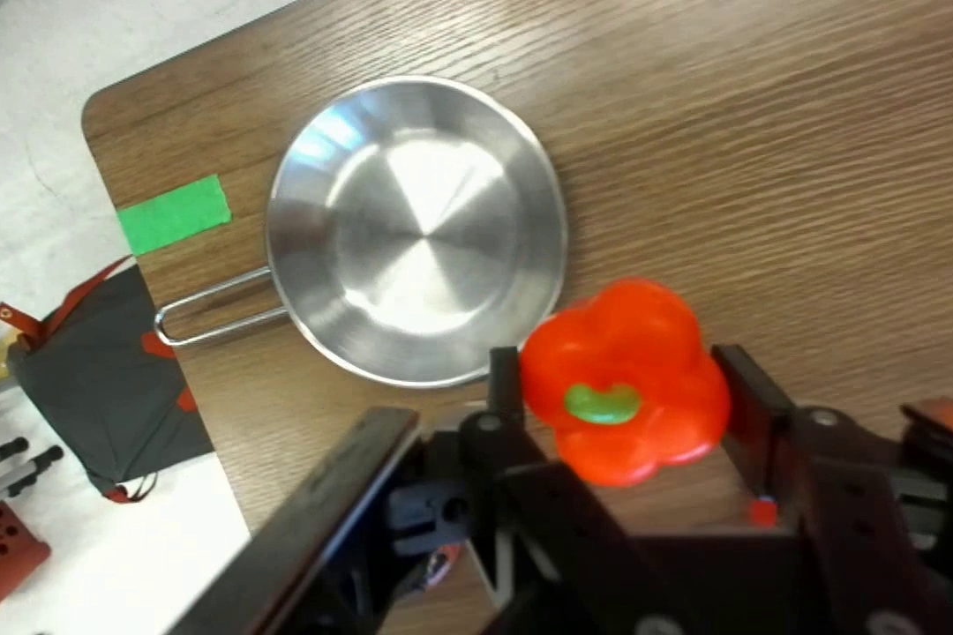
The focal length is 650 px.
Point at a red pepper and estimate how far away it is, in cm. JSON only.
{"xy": [623, 377], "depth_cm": 16.9}
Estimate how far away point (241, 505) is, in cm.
37.3
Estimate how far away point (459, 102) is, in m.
0.290
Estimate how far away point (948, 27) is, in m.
0.277
